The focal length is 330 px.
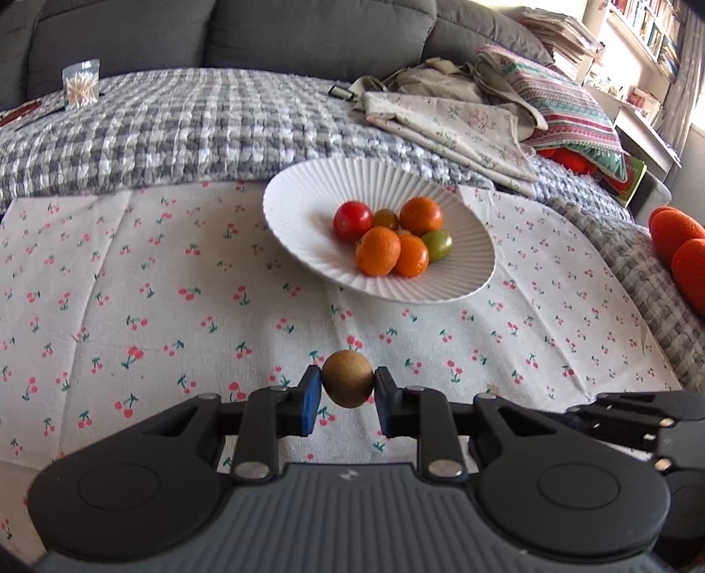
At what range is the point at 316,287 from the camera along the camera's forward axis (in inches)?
10.07

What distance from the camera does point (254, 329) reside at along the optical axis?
0.720 feet

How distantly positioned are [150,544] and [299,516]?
0.027m

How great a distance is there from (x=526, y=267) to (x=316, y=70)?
0.679m

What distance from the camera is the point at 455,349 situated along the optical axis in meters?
0.248

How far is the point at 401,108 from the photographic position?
1.679ft

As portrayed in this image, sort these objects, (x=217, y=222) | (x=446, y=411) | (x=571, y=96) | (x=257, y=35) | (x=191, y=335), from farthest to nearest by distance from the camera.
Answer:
(x=257, y=35)
(x=571, y=96)
(x=217, y=222)
(x=191, y=335)
(x=446, y=411)

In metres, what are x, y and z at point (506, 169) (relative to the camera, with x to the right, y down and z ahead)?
(0.257, -0.204, 0.458)

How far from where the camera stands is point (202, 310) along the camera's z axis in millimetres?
222

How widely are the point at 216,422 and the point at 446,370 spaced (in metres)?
0.184

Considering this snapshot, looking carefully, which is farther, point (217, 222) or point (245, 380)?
point (217, 222)

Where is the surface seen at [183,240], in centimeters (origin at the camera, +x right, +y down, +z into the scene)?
(-14.6, -5.0, 26.4)

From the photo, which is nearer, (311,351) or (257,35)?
(311,351)

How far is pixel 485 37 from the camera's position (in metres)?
0.725

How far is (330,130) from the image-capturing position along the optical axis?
0.385 m

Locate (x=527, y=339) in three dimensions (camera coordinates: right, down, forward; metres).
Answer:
(0.166, 0.040, 0.270)

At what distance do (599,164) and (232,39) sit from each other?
3.145ft

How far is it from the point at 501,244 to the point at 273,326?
0.298m

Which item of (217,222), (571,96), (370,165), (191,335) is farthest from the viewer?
(571,96)

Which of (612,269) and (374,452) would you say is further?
(612,269)

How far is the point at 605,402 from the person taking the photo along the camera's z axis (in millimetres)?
149

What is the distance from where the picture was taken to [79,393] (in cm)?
15.2

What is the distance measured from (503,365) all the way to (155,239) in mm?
321
